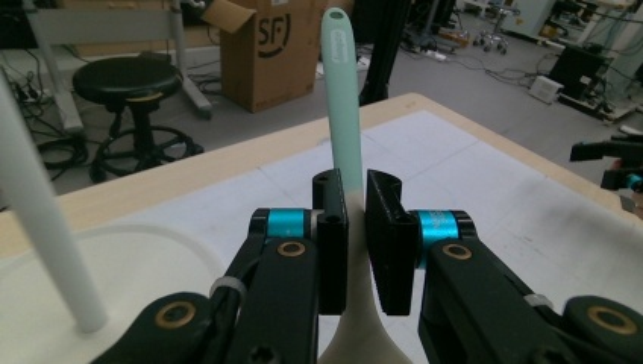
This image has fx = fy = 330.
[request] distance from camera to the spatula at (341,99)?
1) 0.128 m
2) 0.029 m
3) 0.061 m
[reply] 1)
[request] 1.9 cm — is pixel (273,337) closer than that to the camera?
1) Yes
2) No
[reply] 2)
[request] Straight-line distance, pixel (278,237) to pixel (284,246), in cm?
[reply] 1.0 cm
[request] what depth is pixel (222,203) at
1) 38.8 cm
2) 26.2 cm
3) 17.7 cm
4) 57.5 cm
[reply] 1)
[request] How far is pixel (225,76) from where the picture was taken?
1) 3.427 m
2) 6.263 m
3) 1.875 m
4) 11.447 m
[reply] 3)
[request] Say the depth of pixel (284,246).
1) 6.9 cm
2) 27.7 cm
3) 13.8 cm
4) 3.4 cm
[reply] 1)
